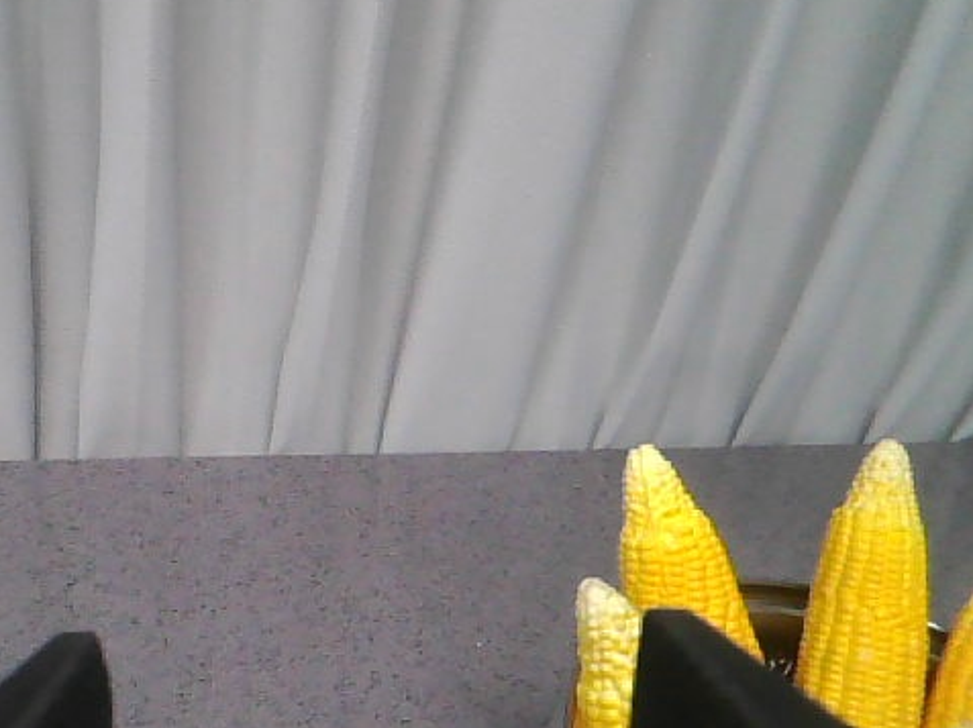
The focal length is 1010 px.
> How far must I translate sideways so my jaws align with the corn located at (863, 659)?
right 202mm
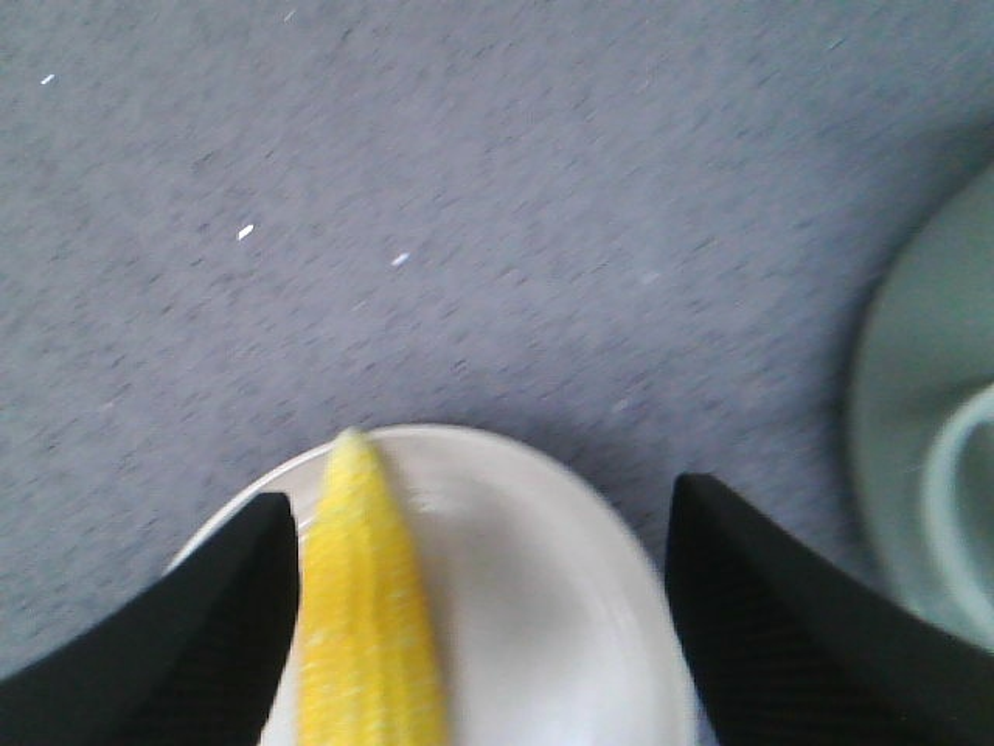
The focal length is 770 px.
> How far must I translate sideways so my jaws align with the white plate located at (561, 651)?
right 31mm
